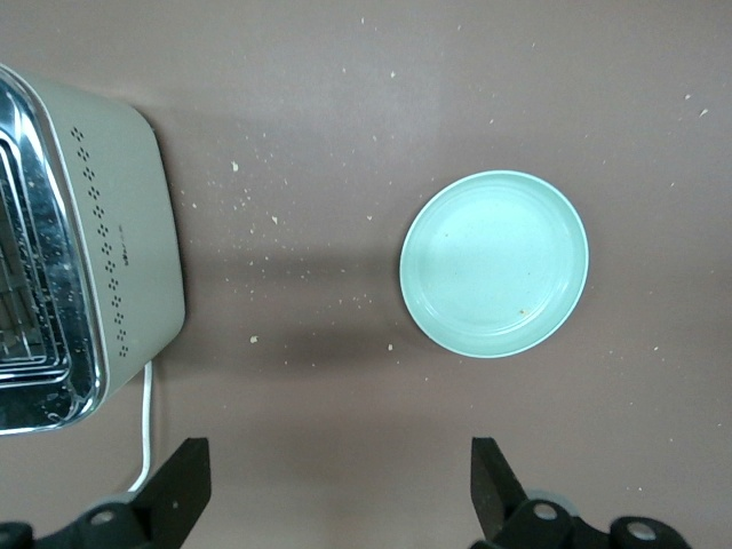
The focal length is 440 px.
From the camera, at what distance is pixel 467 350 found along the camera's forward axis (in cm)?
48.6

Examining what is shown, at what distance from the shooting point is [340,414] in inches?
20.33

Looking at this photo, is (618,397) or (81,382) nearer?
(81,382)

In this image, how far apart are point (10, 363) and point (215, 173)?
9.38 inches

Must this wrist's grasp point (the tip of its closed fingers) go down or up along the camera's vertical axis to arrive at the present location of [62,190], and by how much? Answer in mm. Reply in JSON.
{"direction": "up", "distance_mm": 118}

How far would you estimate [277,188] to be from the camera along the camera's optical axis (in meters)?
0.453

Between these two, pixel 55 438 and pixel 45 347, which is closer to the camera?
pixel 45 347

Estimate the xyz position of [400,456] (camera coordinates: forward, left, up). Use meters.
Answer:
(0.534, -0.037, -0.214)

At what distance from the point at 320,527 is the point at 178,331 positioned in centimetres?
30.6

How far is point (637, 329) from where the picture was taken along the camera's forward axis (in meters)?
0.509

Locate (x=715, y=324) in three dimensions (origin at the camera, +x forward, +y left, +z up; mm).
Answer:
(512, -403, -52)

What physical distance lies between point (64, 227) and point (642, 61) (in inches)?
20.77

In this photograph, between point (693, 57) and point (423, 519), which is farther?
point (423, 519)

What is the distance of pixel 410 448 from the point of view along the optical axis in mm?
532

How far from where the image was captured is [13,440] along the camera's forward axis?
0.504m

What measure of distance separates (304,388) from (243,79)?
33.2cm

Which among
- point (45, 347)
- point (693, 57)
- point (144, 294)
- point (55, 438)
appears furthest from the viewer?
point (55, 438)

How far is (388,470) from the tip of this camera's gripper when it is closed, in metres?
0.412

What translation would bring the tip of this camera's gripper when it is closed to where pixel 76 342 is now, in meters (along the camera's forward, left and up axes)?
(0.130, 0.187, 0.020)

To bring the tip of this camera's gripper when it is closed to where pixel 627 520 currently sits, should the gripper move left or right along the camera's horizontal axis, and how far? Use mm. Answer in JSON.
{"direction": "right", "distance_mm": 69}

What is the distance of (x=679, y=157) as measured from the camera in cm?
46.5

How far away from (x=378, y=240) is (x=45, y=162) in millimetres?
291

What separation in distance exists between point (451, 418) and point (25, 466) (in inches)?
19.66

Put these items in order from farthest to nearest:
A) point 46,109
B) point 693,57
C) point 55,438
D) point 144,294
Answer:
point 55,438 → point 693,57 → point 144,294 → point 46,109

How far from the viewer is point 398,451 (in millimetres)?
532

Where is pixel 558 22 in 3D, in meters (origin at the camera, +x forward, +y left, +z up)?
(0.428, -0.184, 0.251)

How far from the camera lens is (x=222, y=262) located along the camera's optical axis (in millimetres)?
468
